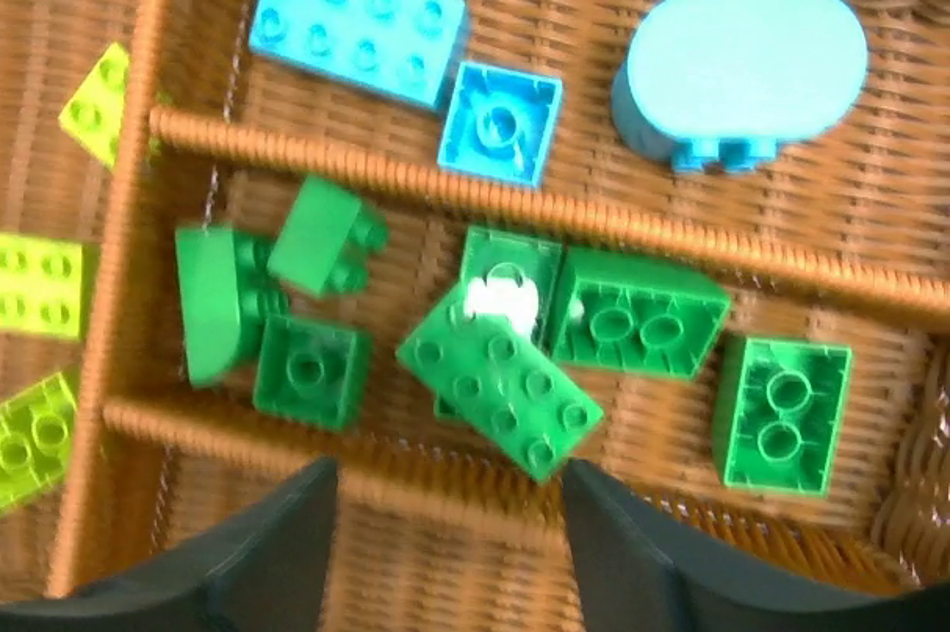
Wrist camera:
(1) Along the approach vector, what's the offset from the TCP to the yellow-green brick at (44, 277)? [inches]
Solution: About 3.1 in.
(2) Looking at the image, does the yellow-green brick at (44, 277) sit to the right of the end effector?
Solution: No.
